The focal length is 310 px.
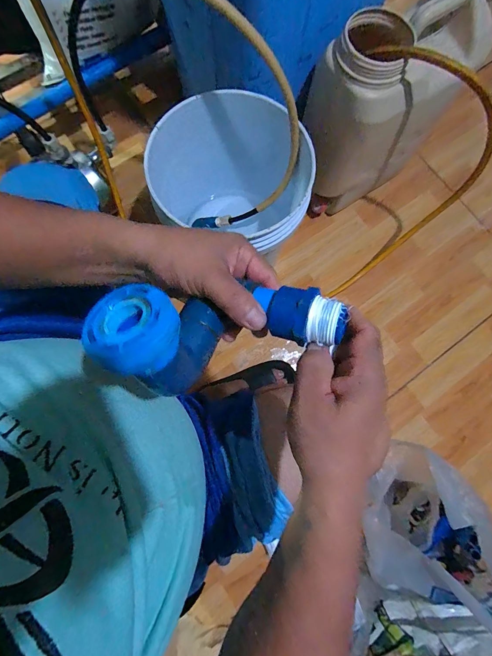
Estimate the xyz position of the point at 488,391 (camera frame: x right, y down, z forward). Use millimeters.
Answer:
(597, 154, 777)

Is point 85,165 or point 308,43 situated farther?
point 85,165

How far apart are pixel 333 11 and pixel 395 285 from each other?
578 mm

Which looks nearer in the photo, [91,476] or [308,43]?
[91,476]

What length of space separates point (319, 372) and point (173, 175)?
588 millimetres

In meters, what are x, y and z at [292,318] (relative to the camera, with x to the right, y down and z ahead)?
(0.034, -0.007, 0.232)

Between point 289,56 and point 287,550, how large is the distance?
0.697 metres

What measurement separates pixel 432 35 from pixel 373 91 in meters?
0.180

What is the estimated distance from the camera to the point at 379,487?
0.564 m

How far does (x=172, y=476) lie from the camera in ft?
0.963

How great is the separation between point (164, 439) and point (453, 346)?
30.90 inches

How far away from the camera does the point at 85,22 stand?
59.7 cm

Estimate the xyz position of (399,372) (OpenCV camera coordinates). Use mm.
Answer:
(379, 108, 776)

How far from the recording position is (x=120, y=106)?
92.6cm

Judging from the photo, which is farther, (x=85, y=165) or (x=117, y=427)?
(x=85, y=165)

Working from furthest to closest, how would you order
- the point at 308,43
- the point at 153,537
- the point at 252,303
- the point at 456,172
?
1. the point at 456,172
2. the point at 308,43
3. the point at 153,537
4. the point at 252,303

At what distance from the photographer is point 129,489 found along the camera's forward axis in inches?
10.00

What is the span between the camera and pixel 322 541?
20.4 cm

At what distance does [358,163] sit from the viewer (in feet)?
2.077

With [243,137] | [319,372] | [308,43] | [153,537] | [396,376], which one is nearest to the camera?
[319,372]

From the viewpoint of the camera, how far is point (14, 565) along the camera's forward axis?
0.179m

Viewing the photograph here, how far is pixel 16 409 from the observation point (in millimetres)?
244

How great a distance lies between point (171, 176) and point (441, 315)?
2.420 ft
